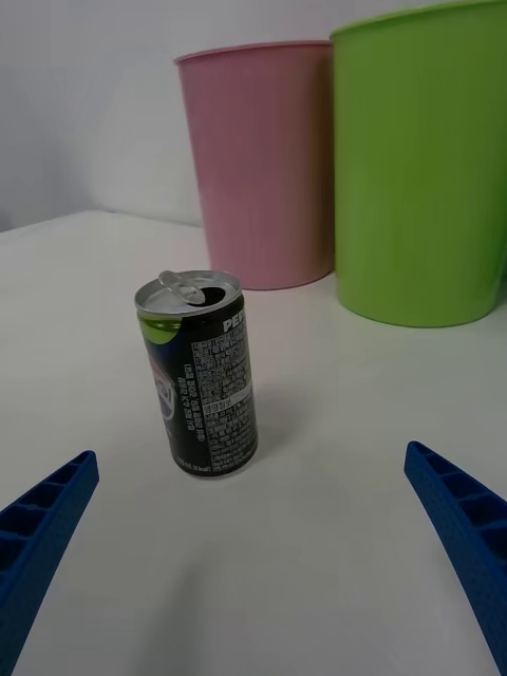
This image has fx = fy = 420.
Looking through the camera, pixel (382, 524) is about 19.5 cm away.
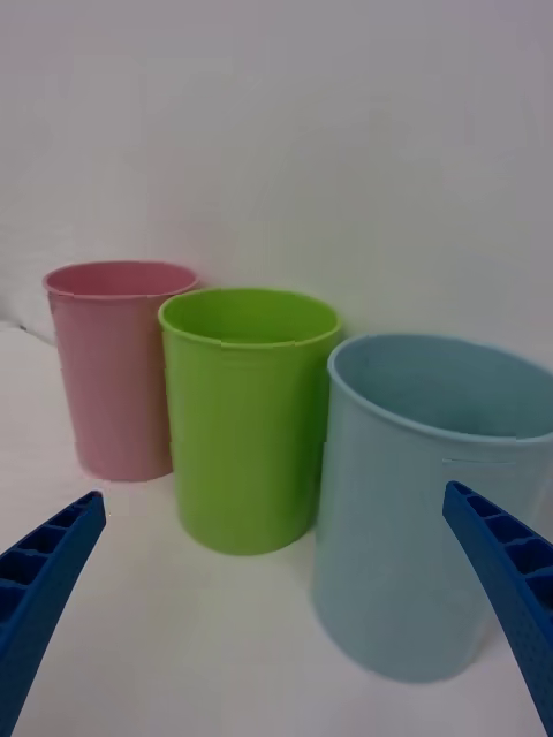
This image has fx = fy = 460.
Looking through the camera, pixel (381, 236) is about 40.0 cm away.
